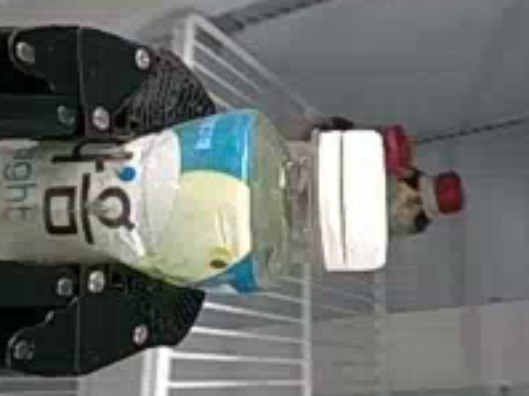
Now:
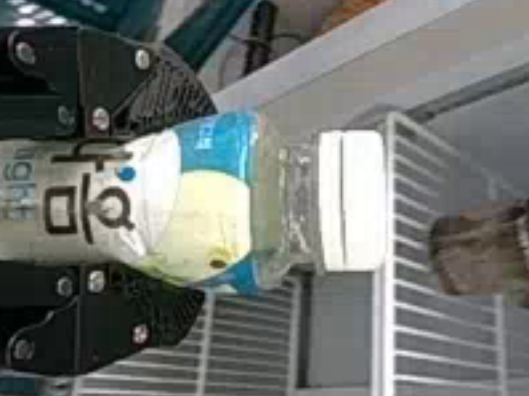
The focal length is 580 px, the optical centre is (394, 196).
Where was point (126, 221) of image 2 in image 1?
moved
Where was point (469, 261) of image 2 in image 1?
hidden
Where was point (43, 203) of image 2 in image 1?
moved
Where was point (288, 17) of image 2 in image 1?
out of view
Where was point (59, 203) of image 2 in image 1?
moved
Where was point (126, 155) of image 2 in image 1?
moved
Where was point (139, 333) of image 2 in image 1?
on the gripper
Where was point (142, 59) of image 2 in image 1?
on the gripper
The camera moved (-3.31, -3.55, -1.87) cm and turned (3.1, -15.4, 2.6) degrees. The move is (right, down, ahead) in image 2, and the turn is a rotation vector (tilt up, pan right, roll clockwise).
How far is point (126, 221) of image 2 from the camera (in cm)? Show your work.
Same point in image 1: it moved, so can't triangulate
Depth ≈ 14.3 cm
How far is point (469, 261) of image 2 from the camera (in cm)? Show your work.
Same point in image 1: hidden, so can't triangulate
Depth ≈ 43.1 cm
